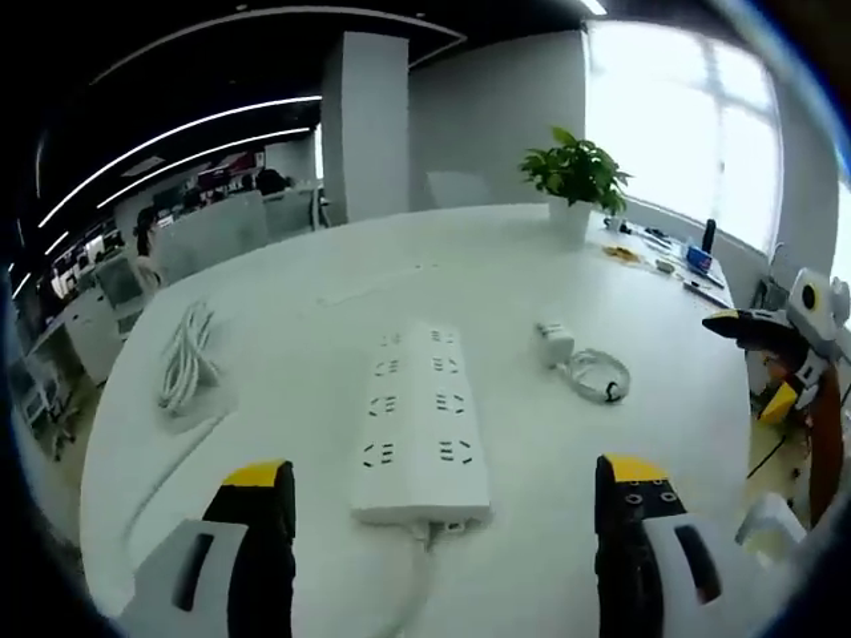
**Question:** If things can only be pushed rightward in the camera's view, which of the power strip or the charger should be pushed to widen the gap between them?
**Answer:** the charger

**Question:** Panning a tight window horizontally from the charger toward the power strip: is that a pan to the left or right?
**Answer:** left

